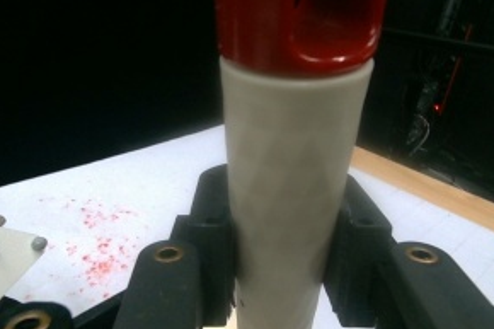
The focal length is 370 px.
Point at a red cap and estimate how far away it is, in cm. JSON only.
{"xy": [300, 34], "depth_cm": 5.4}
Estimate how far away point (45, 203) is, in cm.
38.2
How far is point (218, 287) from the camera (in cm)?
8.0
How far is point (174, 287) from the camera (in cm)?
6.3
